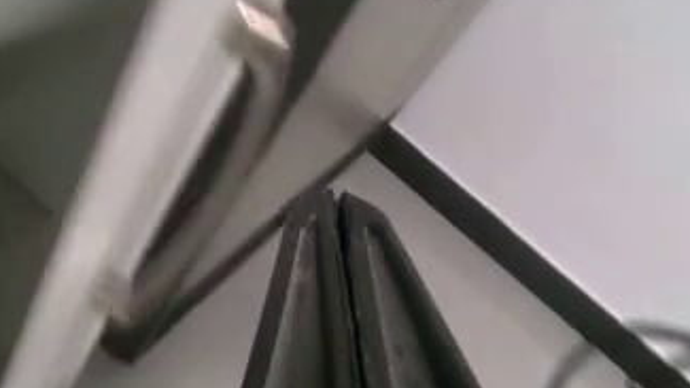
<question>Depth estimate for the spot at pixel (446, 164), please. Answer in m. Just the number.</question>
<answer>1.250</answer>
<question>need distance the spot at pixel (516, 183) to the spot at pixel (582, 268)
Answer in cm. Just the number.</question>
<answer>19.6</answer>
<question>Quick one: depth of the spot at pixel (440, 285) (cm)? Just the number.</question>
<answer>116.6</answer>
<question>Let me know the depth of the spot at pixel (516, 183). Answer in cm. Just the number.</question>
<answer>122.2</answer>
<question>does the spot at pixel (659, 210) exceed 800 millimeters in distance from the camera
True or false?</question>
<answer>True.</answer>
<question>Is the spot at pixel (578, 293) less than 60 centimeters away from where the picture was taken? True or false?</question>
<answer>False.</answer>
